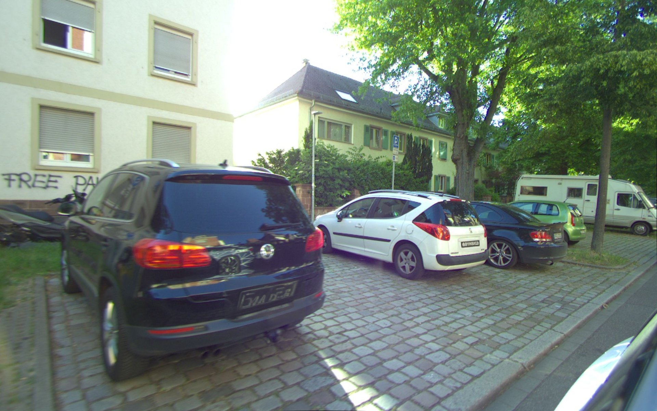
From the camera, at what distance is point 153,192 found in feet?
8.33

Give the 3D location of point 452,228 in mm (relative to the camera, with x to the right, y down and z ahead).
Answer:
(2144, 426, 5655)

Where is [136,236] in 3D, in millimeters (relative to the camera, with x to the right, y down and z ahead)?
(-1313, 232, 2381)

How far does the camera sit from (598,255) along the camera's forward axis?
8.63 meters

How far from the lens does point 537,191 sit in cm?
2143

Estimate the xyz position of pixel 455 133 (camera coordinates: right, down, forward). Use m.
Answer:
(6.55, -3.30, 16.97)

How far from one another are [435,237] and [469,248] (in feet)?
2.55

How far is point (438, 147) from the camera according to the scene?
2838 centimetres

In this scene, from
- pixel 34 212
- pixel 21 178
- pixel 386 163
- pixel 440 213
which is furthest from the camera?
pixel 386 163

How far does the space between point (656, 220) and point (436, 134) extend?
1488 cm

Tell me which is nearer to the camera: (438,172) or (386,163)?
(386,163)

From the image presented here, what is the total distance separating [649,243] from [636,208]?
220 inches

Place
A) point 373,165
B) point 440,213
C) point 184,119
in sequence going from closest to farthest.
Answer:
point 440,213
point 184,119
point 373,165

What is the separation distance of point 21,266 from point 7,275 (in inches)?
30.7

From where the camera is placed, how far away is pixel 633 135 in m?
18.9

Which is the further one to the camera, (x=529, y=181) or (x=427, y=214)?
(x=529, y=181)

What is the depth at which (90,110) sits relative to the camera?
9650mm

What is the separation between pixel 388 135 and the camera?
78.9ft

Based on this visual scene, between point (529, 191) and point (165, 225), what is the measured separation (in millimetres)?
22765

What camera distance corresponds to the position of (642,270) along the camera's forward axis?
25.5 feet

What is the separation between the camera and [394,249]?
20.8 feet

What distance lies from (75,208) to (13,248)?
424 centimetres

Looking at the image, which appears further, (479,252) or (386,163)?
(386,163)
